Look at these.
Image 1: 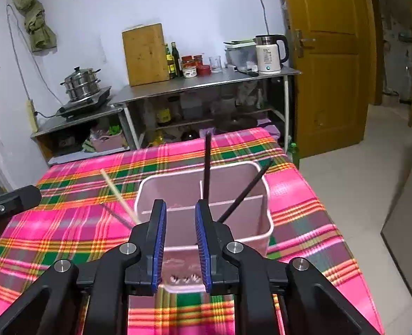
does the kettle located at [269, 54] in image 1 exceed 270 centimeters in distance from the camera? no
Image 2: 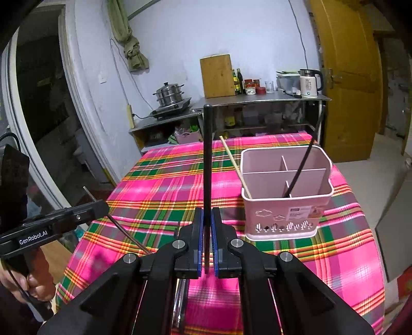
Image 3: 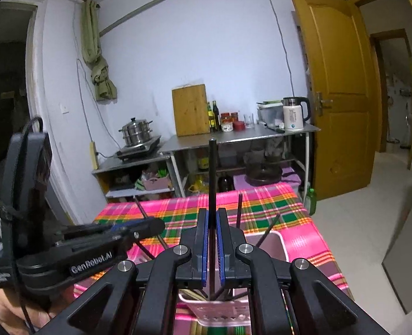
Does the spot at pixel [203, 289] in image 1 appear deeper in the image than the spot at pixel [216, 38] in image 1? no
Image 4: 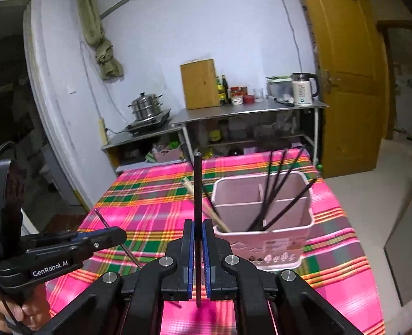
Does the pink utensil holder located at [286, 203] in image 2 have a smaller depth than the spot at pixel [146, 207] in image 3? yes
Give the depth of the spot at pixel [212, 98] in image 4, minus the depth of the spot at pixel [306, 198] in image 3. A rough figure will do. 21 centimeters
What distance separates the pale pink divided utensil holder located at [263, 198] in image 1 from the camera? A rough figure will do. around 24 centimeters
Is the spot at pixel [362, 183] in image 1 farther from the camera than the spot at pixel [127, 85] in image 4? no
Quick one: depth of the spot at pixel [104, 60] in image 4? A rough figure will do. around 132 centimeters
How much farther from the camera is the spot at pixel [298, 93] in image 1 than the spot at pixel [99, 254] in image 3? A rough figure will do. 125 centimeters
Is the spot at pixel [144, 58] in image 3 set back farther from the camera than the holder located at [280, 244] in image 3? yes
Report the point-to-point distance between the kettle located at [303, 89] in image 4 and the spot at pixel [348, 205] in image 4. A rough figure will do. around 98 centimeters
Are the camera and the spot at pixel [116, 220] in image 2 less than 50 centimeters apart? yes
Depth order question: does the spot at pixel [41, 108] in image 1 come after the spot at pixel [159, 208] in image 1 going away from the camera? yes
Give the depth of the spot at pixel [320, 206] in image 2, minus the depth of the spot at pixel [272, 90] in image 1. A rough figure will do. -134 centimeters
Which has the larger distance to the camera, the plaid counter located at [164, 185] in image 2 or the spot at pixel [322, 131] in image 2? the spot at pixel [322, 131] in image 2
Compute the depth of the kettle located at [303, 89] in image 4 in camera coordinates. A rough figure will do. around 106 centimeters
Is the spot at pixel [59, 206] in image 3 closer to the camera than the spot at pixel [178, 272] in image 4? no
